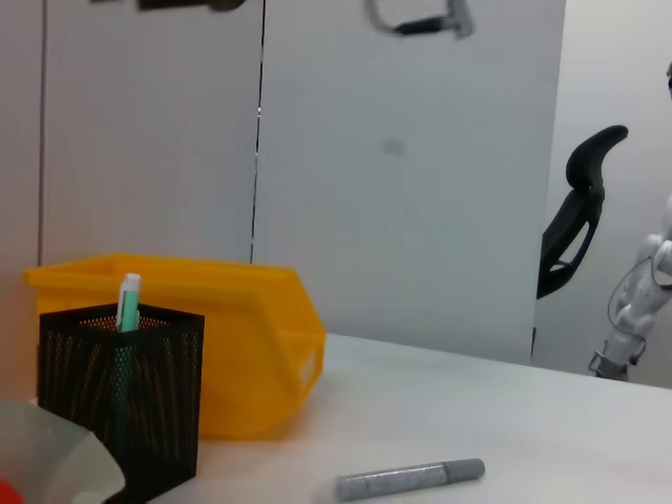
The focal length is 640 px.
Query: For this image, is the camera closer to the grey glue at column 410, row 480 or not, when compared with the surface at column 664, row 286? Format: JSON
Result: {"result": true}
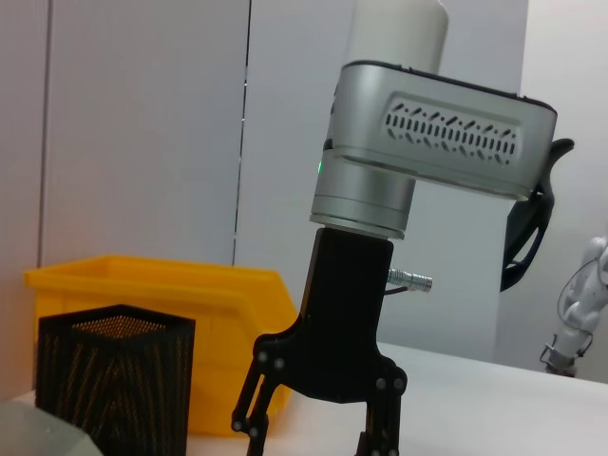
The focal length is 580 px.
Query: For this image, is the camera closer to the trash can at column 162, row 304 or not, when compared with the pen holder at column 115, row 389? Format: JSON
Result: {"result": false}
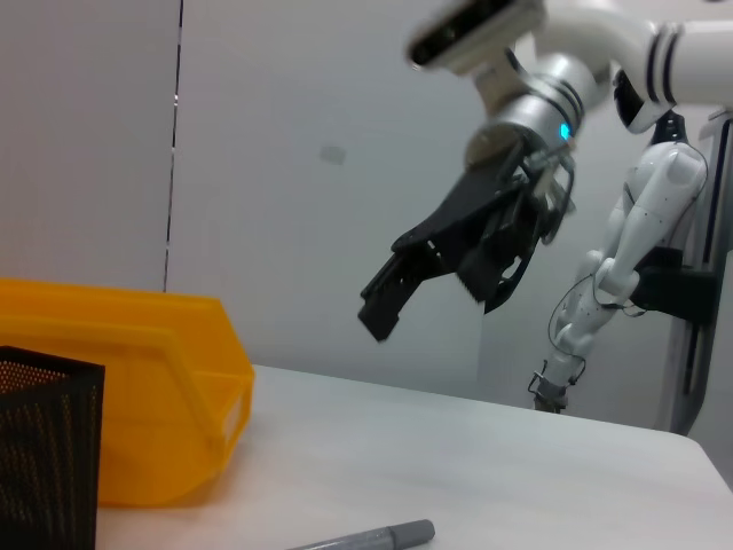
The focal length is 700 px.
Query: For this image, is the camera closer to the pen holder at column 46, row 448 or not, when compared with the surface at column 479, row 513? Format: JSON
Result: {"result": true}
